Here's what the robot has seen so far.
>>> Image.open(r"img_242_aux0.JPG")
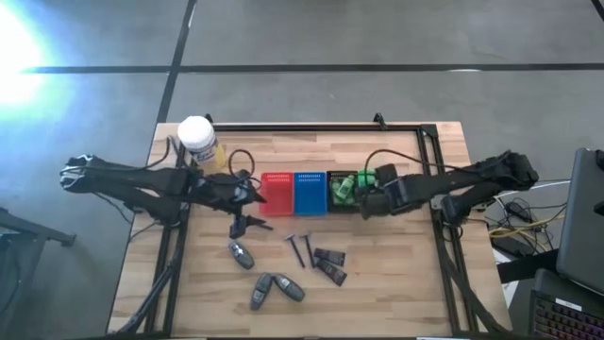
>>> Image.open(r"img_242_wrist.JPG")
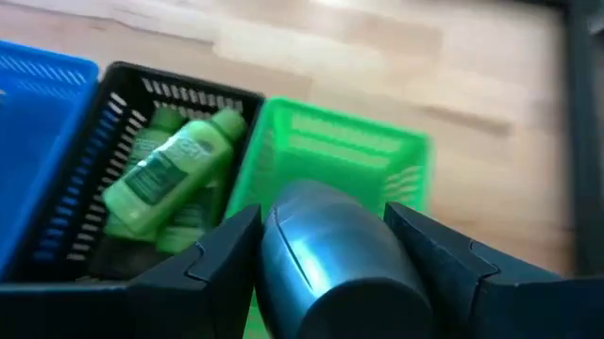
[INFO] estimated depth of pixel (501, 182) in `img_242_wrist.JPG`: 26 cm.
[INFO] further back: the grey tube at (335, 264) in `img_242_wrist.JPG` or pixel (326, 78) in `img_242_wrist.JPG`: Pixel (326, 78) in `img_242_wrist.JPG`.
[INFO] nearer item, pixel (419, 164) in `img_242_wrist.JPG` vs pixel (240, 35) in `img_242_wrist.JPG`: Pixel (419, 164) in `img_242_wrist.JPG`.
